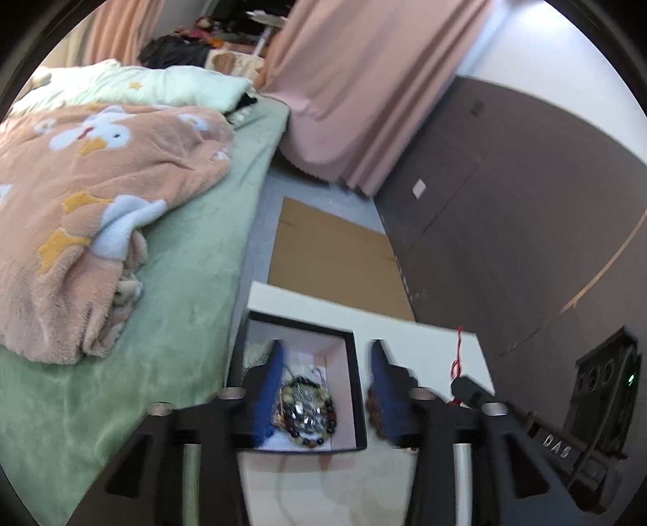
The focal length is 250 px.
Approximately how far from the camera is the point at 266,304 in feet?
0.907

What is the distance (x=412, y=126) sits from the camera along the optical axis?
48.61 inches

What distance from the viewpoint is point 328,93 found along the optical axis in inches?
42.93

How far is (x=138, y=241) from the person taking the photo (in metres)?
0.208

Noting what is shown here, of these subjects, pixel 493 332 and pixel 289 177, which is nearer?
pixel 493 332

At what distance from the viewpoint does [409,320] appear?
41.39 inches

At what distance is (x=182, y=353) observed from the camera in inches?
7.84

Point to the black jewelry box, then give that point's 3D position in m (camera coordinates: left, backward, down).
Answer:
[358,389], at (-0.028, -0.196, 0.092)

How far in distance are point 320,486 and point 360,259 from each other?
42.53 inches

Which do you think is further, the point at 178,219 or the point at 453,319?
the point at 453,319

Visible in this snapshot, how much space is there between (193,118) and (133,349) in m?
0.439

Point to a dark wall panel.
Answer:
(506, 202)

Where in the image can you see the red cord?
[458,353]

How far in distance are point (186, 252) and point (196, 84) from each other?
0.572 m

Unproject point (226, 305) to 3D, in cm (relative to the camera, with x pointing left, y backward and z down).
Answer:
(10.8, -25.8, 2.7)

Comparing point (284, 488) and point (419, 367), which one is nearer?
point (284, 488)

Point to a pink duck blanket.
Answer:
(102, 194)

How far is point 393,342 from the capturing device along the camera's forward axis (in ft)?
1.073

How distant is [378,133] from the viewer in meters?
1.289

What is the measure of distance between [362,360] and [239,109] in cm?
77.7

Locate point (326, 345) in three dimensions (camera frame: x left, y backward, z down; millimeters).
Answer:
(-2, -242, 64)
